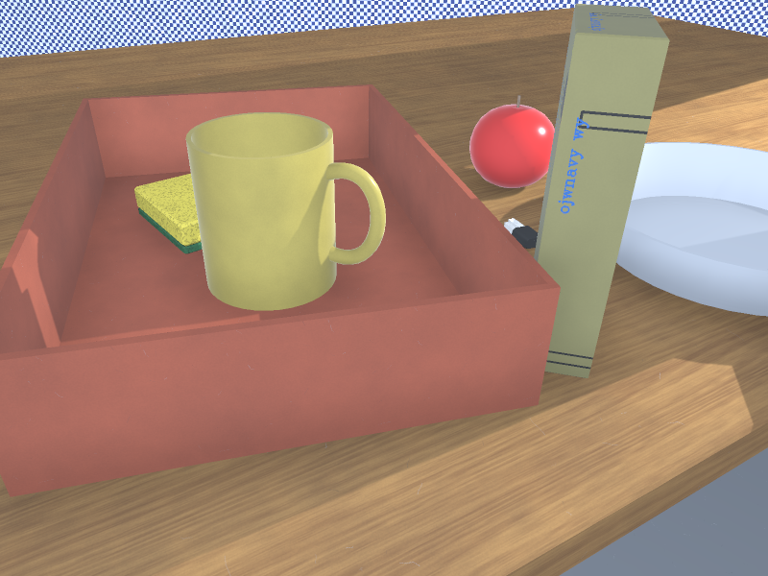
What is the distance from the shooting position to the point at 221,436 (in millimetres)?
301

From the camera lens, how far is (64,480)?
11.48 inches

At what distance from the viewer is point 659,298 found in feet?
1.45

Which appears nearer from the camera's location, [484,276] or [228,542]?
[228,542]

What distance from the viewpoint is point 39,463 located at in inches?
11.14

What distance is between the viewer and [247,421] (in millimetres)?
301

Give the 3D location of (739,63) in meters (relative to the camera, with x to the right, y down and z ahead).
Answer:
(0.588, -0.371, 1.061)

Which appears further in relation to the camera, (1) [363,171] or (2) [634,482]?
(1) [363,171]

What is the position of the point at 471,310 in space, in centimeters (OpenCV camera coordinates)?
(4.1, 1.1, 30.0)

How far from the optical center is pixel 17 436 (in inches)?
10.74

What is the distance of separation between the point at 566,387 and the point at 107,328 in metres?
0.28

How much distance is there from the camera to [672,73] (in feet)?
3.27

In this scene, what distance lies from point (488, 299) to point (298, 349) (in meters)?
0.09

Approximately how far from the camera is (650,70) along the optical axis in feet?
0.91

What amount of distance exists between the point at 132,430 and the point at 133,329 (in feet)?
0.40

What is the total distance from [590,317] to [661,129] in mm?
510

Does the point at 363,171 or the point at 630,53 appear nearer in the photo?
the point at 630,53
